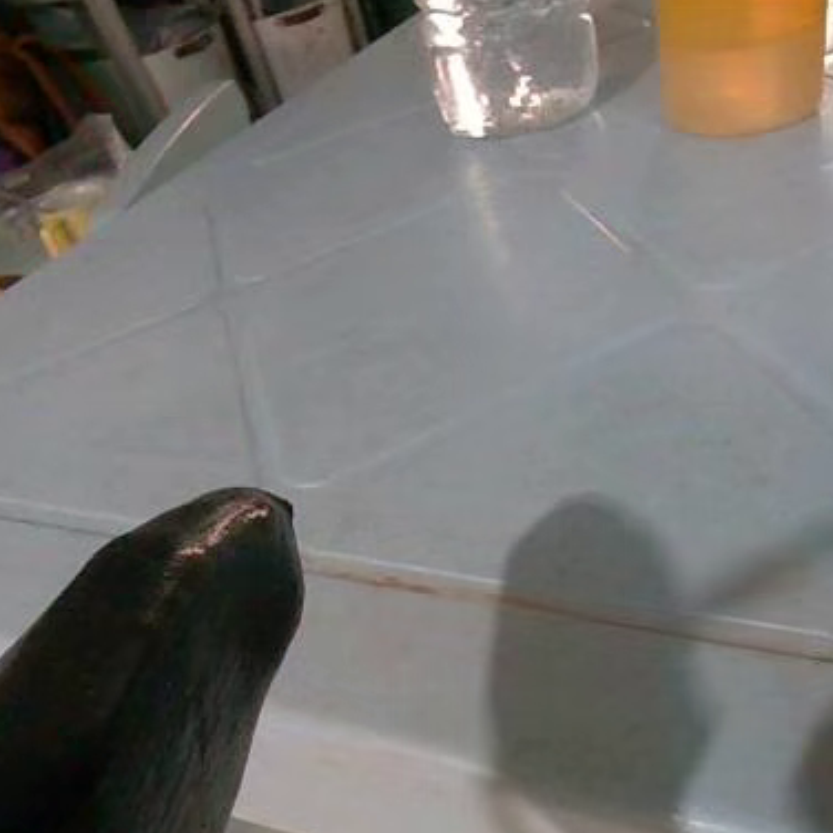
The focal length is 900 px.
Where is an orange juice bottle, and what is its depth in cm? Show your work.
Location: (736, 16)
Endpoints: (661, 45), (823, 45)
Span in the image = 823 - 661 = 162 px
Physical span ~ 5.1 cm
Depth = focal length * physical span / span in the image = 900 * 5.1 / 162 = 28.3 cm
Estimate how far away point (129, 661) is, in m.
0.07
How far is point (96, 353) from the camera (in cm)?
26.8
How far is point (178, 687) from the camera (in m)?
0.07
